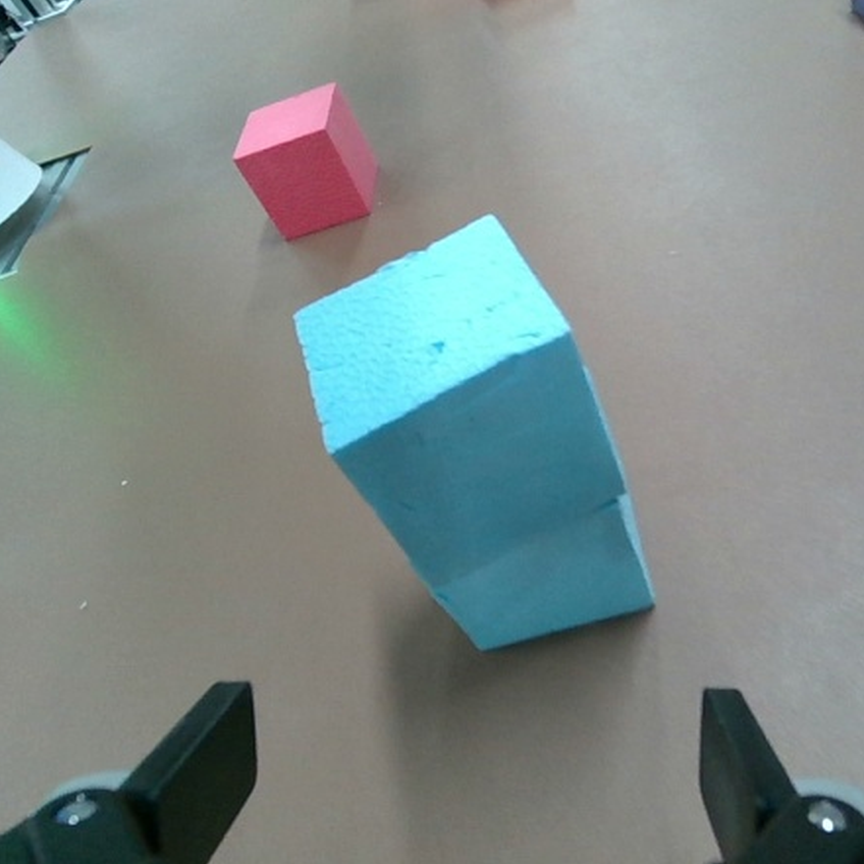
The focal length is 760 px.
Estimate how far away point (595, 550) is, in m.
0.22
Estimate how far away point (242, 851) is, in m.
0.23
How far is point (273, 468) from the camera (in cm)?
34.3
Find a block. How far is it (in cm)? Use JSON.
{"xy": [305, 160], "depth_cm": 44.4}
